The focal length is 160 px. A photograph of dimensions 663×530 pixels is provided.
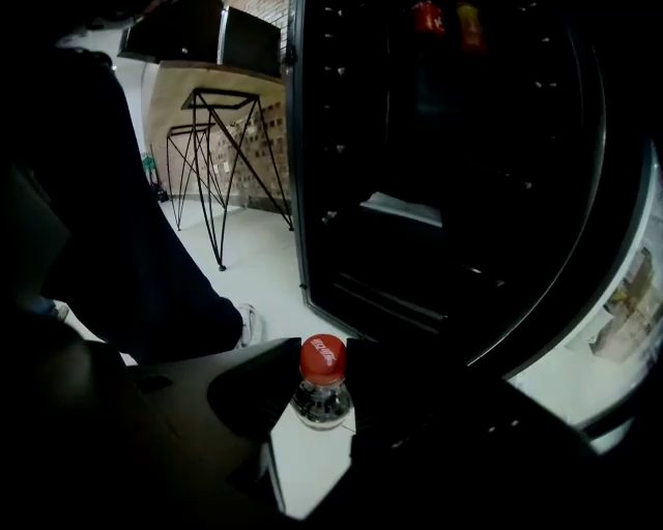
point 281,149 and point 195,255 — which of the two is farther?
point 281,149

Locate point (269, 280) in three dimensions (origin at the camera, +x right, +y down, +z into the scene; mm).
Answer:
(-217, 66, 532)

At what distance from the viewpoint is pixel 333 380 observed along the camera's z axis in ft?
0.27

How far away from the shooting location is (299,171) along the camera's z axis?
224 mm

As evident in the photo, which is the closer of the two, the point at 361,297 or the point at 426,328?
the point at 426,328

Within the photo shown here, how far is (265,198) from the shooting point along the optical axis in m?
1.15

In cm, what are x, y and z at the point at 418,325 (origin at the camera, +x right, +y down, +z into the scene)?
(18.6, 13.8, 29.7)

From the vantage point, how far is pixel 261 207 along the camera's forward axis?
4.000ft

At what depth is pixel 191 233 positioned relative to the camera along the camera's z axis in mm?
901

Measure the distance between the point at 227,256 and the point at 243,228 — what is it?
338 mm

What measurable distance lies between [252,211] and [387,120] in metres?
1.21

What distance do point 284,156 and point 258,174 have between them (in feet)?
1.04

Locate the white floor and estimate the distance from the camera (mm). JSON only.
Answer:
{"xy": [265, 274], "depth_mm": 555}

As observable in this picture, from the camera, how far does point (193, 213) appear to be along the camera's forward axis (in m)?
1.31

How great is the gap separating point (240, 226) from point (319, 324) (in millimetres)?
912

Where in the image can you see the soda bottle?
[318,403]

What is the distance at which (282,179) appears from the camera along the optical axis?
0.98 meters

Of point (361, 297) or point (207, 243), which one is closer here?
point (361, 297)

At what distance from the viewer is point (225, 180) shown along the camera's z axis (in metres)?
1.30

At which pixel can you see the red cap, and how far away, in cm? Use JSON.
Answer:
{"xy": [324, 355], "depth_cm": 8.6}
